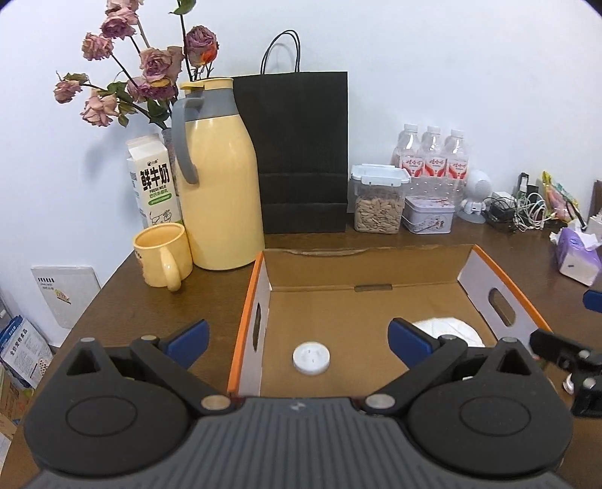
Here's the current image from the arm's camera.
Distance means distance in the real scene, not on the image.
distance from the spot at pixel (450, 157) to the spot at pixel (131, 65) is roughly 82cm
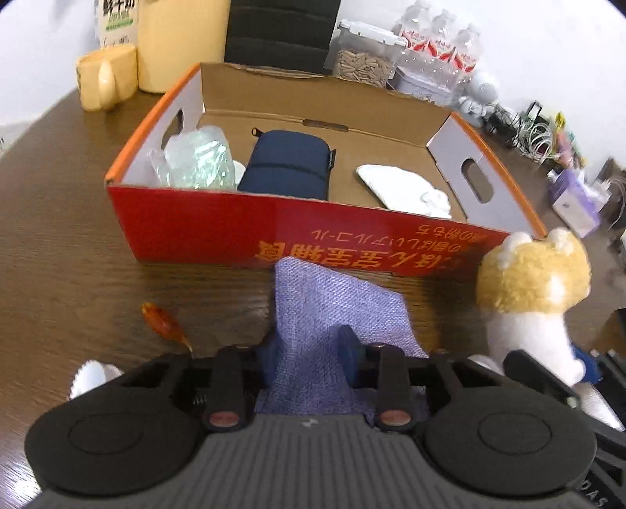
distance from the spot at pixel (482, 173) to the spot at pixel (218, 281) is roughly 29cm
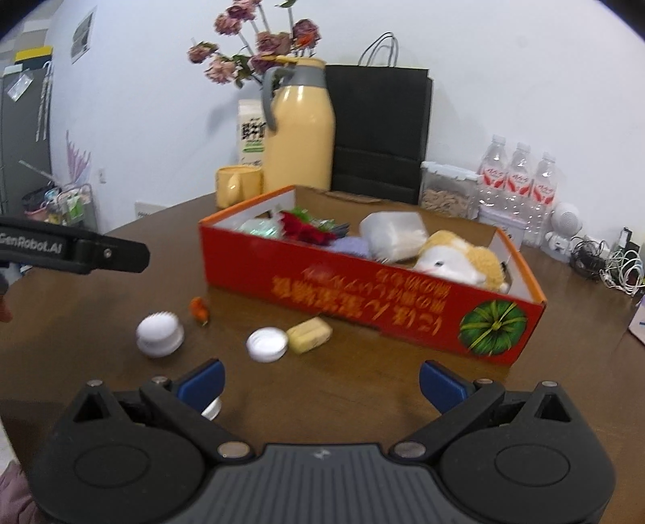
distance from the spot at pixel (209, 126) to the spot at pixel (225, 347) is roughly 91cm
